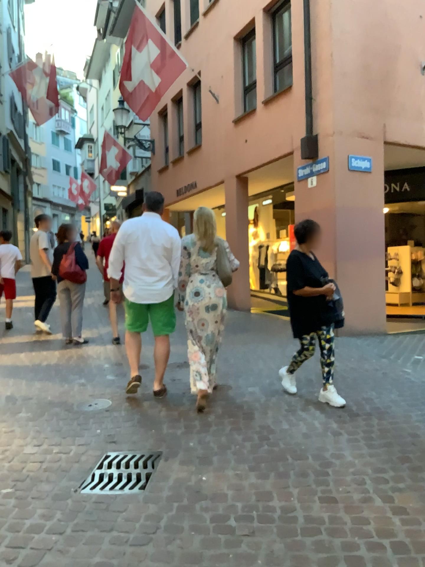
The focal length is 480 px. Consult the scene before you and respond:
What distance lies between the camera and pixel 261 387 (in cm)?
420

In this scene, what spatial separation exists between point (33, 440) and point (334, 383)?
2498 millimetres

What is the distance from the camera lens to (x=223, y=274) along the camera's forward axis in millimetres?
4094

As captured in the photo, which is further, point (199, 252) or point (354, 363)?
point (354, 363)

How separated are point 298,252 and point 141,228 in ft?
4.34

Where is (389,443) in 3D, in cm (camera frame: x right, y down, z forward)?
(112, 104, 299)

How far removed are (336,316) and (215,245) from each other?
117 cm

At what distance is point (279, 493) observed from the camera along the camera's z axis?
2441 millimetres

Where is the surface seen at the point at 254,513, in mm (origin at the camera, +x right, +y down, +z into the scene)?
(205, 1127, 2268)

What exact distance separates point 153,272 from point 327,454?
1.98 metres

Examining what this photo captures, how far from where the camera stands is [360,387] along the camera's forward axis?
4070mm

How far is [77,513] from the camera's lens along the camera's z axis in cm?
232

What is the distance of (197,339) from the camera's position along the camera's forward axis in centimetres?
401

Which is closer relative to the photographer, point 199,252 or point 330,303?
point 330,303

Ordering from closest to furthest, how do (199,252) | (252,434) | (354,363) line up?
1. (252,434)
2. (199,252)
3. (354,363)

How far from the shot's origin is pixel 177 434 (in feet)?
10.7

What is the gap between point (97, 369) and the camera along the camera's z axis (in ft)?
16.0

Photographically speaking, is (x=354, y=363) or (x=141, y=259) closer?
(x=141, y=259)

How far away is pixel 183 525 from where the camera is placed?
2.20 meters

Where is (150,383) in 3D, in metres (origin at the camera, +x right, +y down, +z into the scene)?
(-0.53, 0.92, 4.12)

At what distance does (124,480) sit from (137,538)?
0.53 m

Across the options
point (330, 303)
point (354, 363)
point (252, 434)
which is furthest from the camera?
point (354, 363)

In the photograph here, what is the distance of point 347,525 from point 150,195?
2.95 metres
